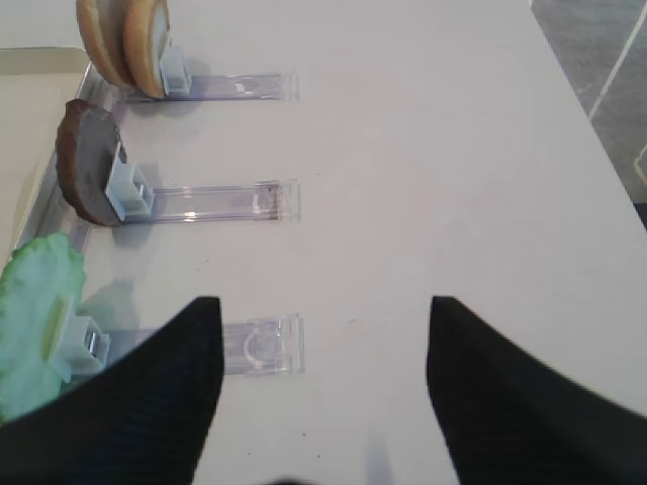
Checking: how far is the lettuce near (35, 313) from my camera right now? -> Approximately 10.6 in.
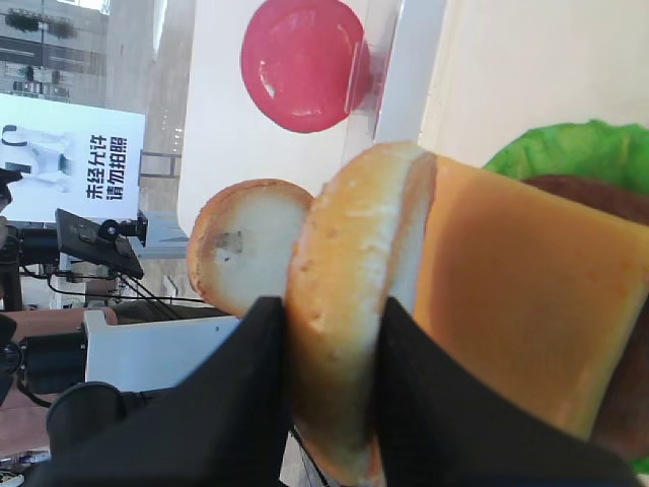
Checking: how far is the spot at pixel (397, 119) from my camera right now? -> Approximately 10.8 in.
